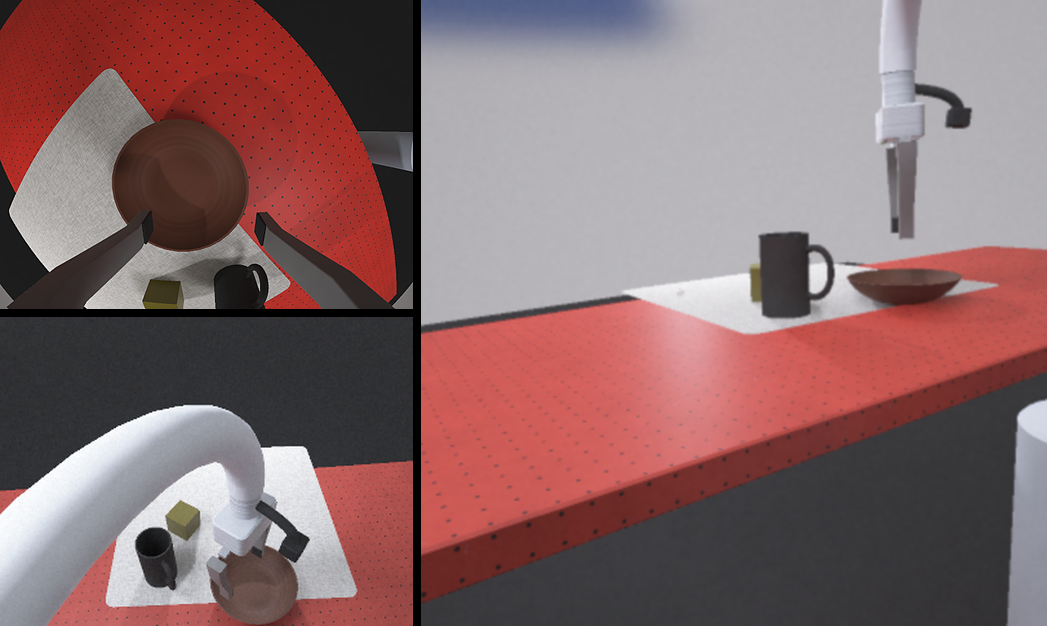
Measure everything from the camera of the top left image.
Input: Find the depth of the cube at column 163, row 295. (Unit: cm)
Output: 21.7 centimetres
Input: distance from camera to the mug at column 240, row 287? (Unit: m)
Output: 0.197 metres
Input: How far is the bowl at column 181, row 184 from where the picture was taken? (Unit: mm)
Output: 230 millimetres
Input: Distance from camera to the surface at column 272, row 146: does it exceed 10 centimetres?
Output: yep
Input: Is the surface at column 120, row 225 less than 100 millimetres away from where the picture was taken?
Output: nope
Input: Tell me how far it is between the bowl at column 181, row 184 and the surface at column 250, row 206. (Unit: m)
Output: 0.096 metres
